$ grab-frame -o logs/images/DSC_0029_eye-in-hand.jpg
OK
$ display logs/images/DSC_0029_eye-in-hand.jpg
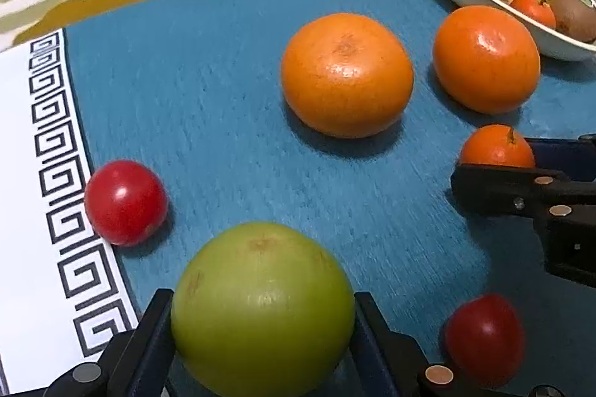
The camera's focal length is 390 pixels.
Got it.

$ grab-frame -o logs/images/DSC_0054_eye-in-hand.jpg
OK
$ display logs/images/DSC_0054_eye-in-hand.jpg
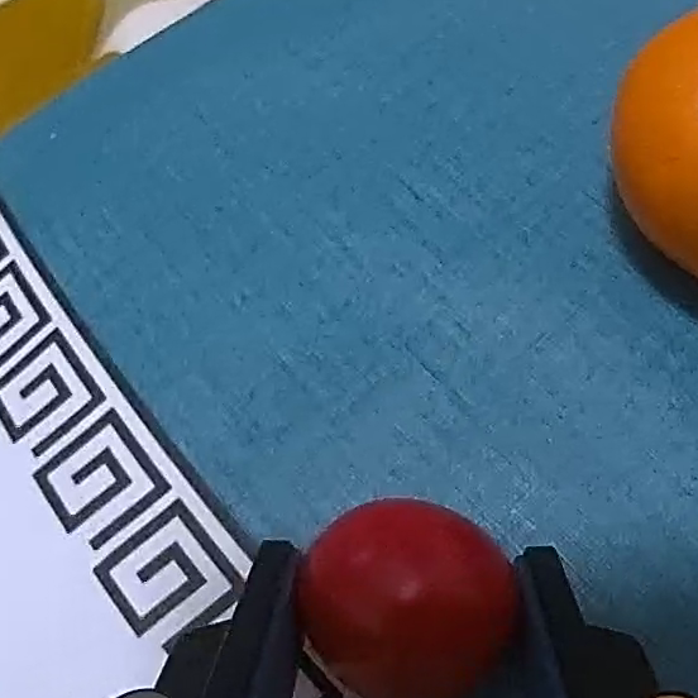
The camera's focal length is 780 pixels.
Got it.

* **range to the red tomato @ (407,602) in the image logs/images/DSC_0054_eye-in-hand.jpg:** 4.0 inches.
